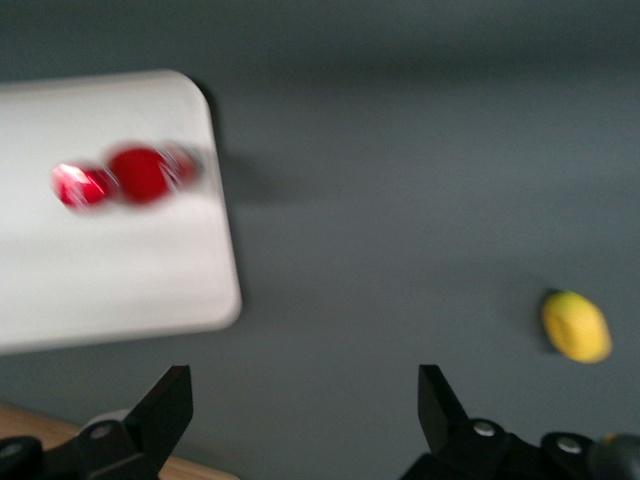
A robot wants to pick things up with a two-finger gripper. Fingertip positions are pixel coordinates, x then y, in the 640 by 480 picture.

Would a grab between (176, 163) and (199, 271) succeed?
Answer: No

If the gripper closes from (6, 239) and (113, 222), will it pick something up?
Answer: No

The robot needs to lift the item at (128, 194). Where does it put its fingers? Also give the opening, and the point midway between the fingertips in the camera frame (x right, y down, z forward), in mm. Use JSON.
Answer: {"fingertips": [[103, 143], [128, 218]], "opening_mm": 48, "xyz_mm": [-132, -37, 242]}

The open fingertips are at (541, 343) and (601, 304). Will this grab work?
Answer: Yes

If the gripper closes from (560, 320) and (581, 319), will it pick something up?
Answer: No

